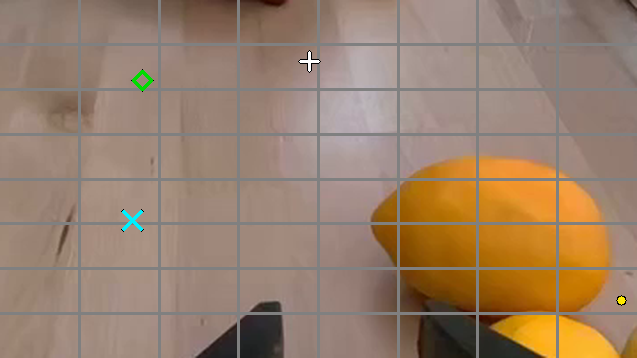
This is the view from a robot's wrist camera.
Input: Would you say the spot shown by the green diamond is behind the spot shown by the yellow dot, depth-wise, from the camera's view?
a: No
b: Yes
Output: b
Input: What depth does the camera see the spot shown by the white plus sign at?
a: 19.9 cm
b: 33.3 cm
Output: b
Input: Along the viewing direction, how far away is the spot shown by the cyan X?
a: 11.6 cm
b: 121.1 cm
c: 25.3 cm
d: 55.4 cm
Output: c
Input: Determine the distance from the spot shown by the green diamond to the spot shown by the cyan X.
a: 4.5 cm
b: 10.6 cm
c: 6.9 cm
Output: b
